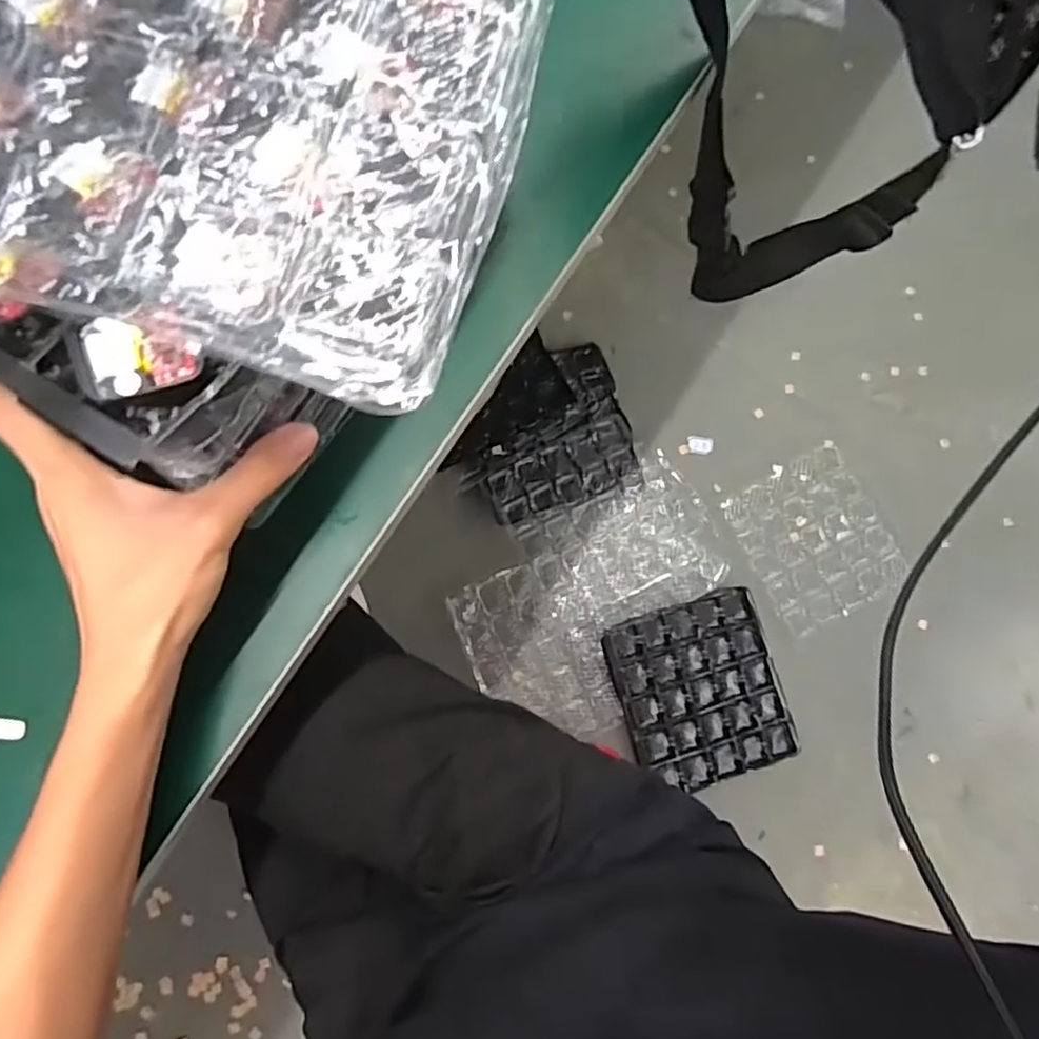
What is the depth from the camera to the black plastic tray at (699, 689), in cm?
108.8
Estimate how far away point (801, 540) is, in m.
1.135
